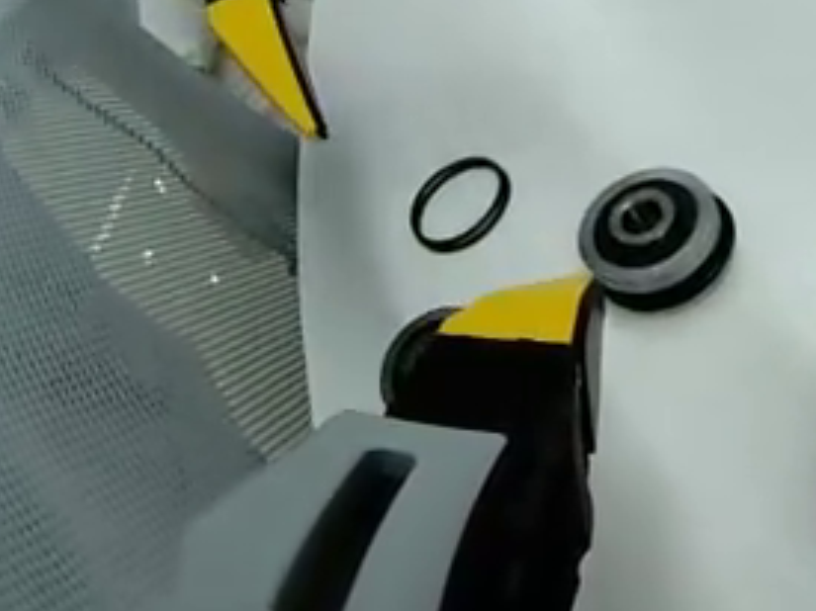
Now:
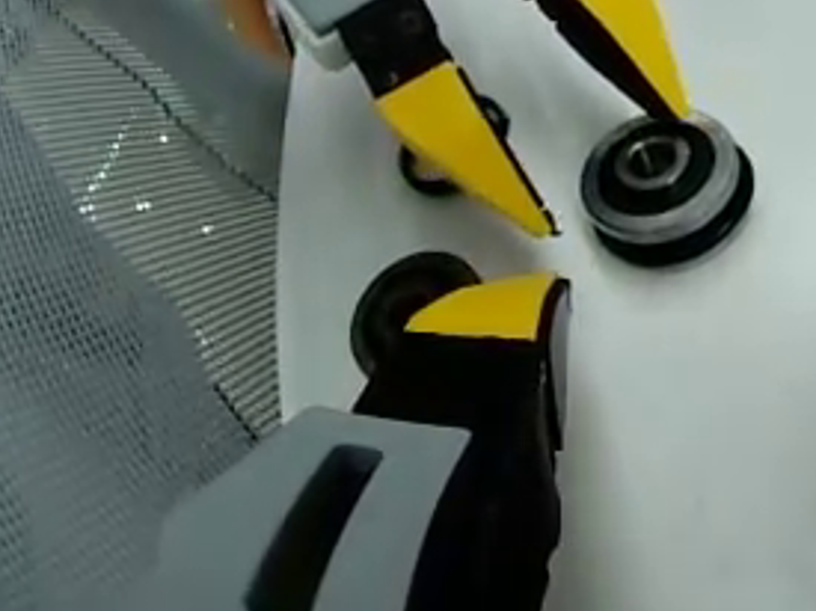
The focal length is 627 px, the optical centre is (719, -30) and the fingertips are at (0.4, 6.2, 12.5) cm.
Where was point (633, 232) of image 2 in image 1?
[628, 283]
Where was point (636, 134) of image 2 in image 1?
[625, 193]
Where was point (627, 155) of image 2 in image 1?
[619, 213]
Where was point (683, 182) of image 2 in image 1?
[671, 236]
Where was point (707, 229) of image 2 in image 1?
[695, 277]
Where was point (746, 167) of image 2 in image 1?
[726, 217]
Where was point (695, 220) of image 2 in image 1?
[683, 269]
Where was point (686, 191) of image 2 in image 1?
[674, 243]
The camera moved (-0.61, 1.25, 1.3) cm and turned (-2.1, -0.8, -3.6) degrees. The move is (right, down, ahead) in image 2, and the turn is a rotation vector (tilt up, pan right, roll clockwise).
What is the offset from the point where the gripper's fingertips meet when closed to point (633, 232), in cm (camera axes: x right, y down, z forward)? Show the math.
In image 1: (628, 283)
Lens distortion: too large to triangulate
Depth ≈ 14.1 cm
Right of the camera ≈ -2.1 cm
Down from the camera ≈ 6.3 cm
Offset = (right, down, depth) - fingertips = (-2.1, 6.3, 14.1) - (0.4, 6.2, 12.5) = (-2.5, 0.1, 1.6) cm
Between the fingers? no
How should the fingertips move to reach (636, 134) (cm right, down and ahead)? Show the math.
In image 1: (625, 193)
Lens distortion: too large to triangulate
Depth ≈ 16.3 cm
Right of the camera = (x - centre x) × depth / focal length = (636 - 719) × 16.3 / 627 = -2.2 cm
Down from the camera = (y - centre y) × depth / focal length = (134 - (-30)) × 16.3 / 627 = 4.3 cm
Offset = (right, down, depth) - fingertips = (-2.2, 4.3, 16.3) - (0.4, 6.2, 12.5) = (-2.6, -1.9, 3.8) cm
Between the fingers? no
